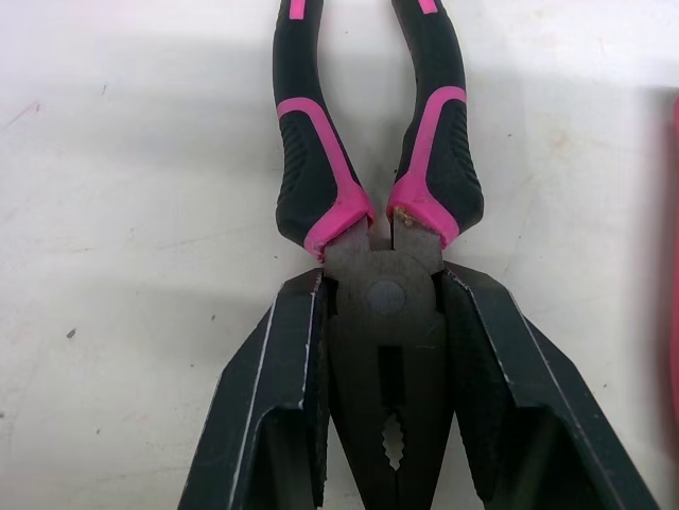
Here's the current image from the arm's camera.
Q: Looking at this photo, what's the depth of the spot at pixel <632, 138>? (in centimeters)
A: around 11.9 cm
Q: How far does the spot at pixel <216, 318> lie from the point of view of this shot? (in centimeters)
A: around 10.3 cm
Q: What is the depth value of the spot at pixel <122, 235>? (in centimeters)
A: around 11.2 cm
